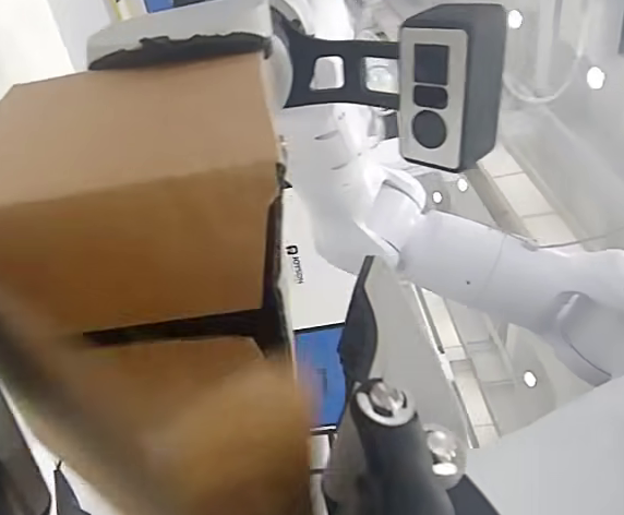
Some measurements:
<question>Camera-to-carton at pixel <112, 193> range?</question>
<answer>9 cm</answer>
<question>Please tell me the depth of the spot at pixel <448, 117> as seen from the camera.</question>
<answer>24 cm</answer>
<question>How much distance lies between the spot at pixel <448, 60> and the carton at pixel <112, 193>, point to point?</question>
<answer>18 cm</answer>
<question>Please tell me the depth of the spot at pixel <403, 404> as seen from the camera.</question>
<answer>9 cm</answer>
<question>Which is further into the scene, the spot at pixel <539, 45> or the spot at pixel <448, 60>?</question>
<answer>the spot at pixel <539, 45></answer>
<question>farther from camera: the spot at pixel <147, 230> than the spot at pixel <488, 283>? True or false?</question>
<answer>false</answer>
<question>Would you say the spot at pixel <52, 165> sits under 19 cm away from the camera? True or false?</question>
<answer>true</answer>
